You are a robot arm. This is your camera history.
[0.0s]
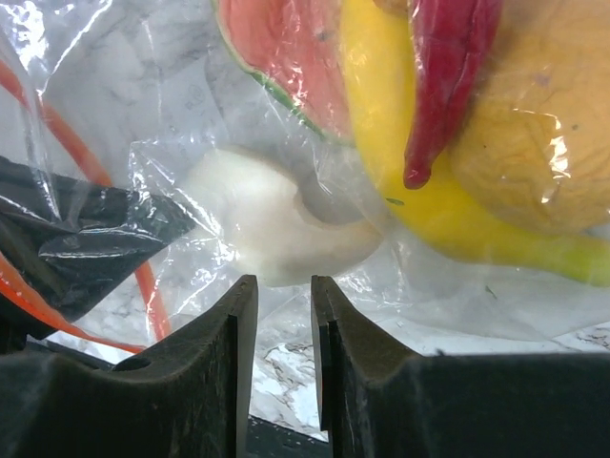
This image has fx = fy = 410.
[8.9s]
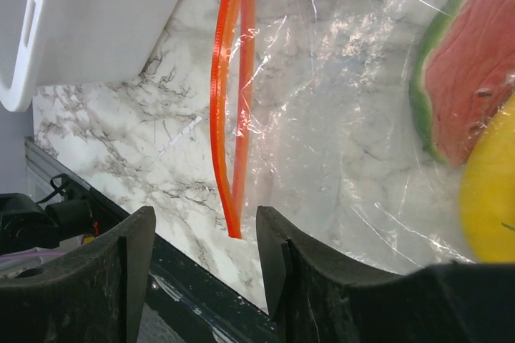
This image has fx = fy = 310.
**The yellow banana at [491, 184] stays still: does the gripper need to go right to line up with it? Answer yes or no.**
Yes.

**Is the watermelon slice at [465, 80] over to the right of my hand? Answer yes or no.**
Yes.

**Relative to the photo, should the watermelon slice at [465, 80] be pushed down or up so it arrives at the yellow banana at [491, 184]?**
Down.

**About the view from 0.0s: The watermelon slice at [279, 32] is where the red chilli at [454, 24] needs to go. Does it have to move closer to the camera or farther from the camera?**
Farther.

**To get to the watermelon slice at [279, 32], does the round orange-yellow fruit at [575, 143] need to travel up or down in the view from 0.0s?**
Up.

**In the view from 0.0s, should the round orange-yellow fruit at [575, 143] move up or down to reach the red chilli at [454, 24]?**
Up.

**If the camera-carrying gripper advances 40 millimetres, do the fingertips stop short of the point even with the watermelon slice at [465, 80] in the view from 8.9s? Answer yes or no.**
Yes.

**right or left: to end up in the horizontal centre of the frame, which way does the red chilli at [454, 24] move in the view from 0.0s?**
Left.

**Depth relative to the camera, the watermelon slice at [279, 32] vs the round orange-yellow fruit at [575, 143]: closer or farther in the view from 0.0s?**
Farther.

